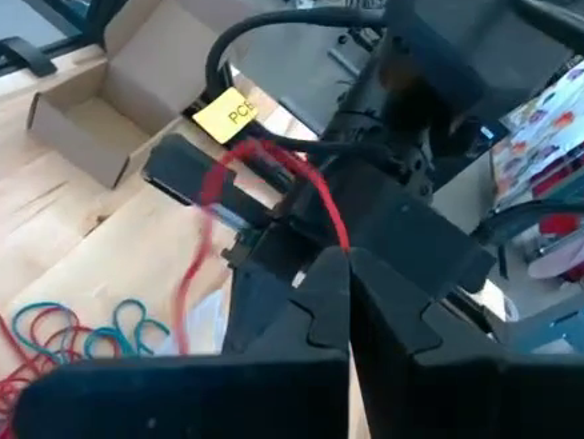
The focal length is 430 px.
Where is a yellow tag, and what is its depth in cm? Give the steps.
Position in the image: (223, 118)
Endpoints: (213, 100), (239, 130)
Span in the image = √((239 - 213)² + (130 - 100)²) = 40 px
Physical span ≈ 1.4 cm
Depth = focal length · physical span / span in the image = 430 · 1.4 / 40 = 15.1 cm
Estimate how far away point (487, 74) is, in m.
0.149
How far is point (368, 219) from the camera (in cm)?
14.9
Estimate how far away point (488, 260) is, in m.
0.157
